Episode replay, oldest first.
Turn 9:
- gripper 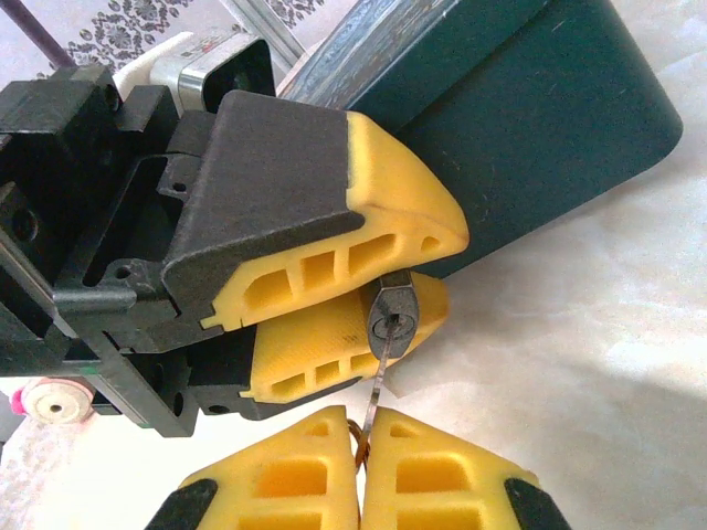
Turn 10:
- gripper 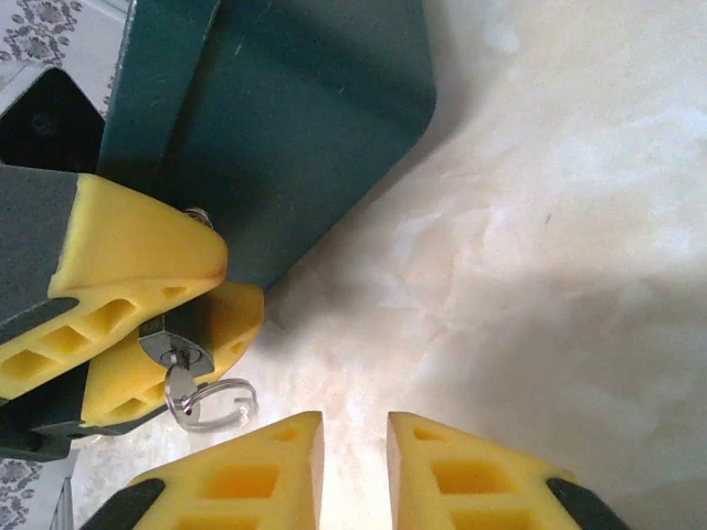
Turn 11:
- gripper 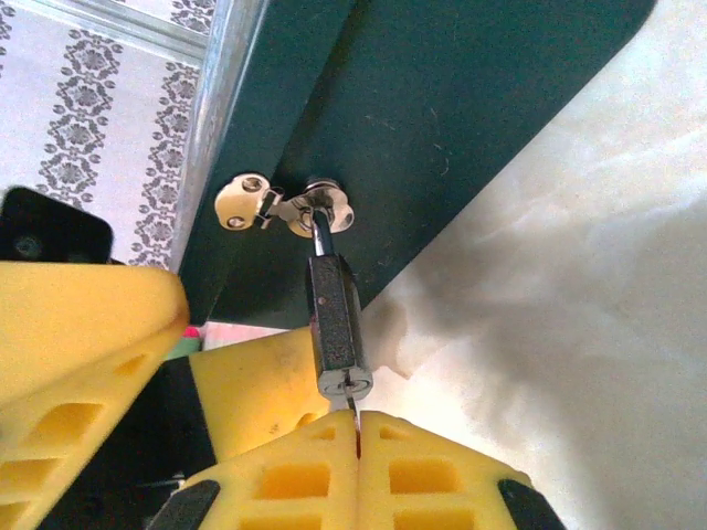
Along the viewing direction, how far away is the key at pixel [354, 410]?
3.6 inches.
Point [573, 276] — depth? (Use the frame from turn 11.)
3.8 inches.
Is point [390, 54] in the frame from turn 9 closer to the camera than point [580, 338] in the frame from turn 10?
No.
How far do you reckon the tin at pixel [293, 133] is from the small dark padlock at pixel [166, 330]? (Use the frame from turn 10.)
2.4 inches.
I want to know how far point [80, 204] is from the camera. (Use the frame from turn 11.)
24.7 inches.
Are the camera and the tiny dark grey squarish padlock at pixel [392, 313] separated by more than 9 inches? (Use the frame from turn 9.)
No.
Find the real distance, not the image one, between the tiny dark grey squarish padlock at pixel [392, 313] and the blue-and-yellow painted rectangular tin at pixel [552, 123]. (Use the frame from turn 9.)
2.8 inches.
